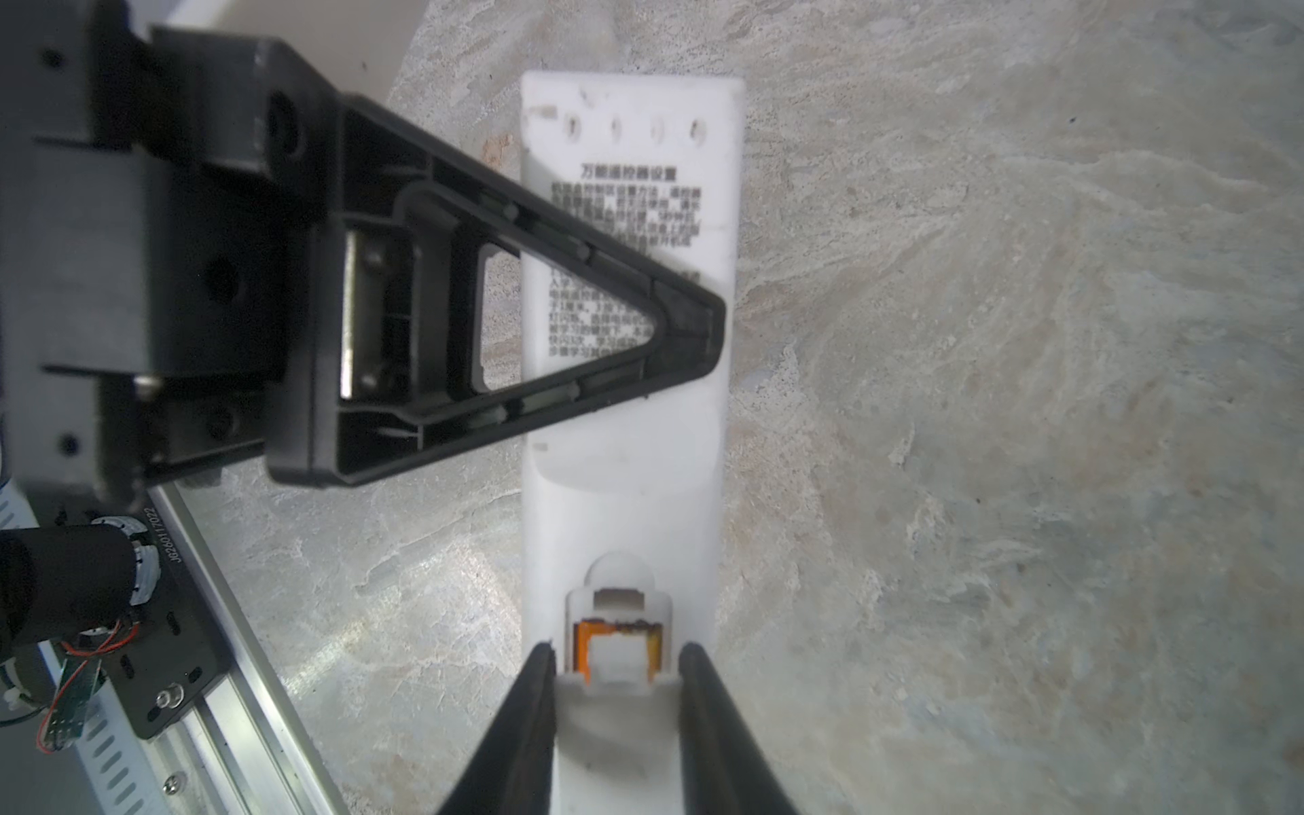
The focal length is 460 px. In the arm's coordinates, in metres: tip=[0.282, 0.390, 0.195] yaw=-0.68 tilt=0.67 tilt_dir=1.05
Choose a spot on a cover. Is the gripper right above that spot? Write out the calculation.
Cover: at (616, 687)
Spot straight below the gripper: (617, 655)
Error right in the image ≈ 0.000 m
Error up in the image ≈ -0.006 m
Image right, in the arm's axes = (cos(yaw), sin(yaw)) = (cos(-0.68), sin(-0.68)) = (0.778, -0.629)
Image up, in the arm's axes = (-sin(yaw), cos(yaw)) = (0.629, 0.778)
Move = error right × image right + error up × image up = 0.000 × (0.778, -0.629) + (-0.006) × (0.629, 0.778) = (-0.004, -0.005) m
Target = tip + move = (0.282, 0.390) + (-0.004, -0.005) = (0.278, 0.385) m
Distance to move = √((-0.004)² + (-0.005)²) = 0.006 m
Lined up (within 0.02 m)? 0.006 < 0.02, so yes
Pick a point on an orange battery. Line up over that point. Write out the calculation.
Orange battery: at (578, 657)
Spot straight below the gripper: (617, 655)
Error right in the image ≈ -0.009 m
Error up in the image ≈ -0.001 m
Image right, in the arm's axes = (cos(yaw), sin(yaw)) = (cos(-0.68), sin(-0.68)) = (0.778, -0.629)
Image up, in the arm's axes = (-sin(yaw), cos(yaw)) = (0.629, 0.778)
Move = error right × image right + error up × image up = -0.009 × (0.778, -0.629) + (-0.001) × (0.629, 0.778) = (-0.008, 0.005) m
Target = tip + move = (0.282, 0.390) + (-0.008, 0.005) = (0.274, 0.395) m
Distance to move = √((-0.008)² + 0.005²) = 0.009 m
Lined up before moving (within 0.02 m)? 0.009 < 0.02, so yes
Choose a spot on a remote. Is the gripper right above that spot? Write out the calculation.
Remote: at (629, 487)
Spot straight below the gripper: (617, 655)
Error right in the image ≈ 0.004 m
Error up in the image ≈ 0.034 m
Image right, in the arm's axes = (cos(yaw), sin(yaw)) = (cos(-0.68), sin(-0.68)) = (0.778, -0.629)
Image up, in the arm's axes = (-sin(yaw), cos(yaw)) = (0.629, 0.778)
Move = error right × image right + error up × image up = 0.004 × (0.778, -0.629) + 0.034 × (0.629, 0.778) = (0.024, 0.024) m
Target = tip + move = (0.282, 0.390) + (0.024, 0.024) = (0.306, 0.414) m
Distance to move = √(0.024² + 0.024²) = 0.034 m
Lined up (within 0.02 m)? 0.034 ≥ 0.02, so no
